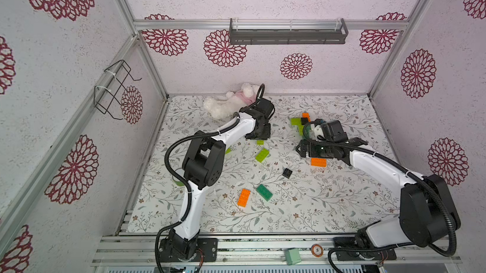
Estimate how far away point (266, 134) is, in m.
0.90
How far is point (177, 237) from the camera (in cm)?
64.5
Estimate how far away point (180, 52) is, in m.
1.07
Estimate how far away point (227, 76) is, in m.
1.18
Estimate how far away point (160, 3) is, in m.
0.89
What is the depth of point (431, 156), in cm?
86.8
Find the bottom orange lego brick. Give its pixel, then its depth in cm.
(242, 200), 85.6 cm
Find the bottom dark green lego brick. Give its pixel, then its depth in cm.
(265, 194), 87.1 cm
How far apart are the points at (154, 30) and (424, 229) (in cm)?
113.9
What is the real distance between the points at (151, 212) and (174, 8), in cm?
81.9
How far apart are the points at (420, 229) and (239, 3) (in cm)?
92.0
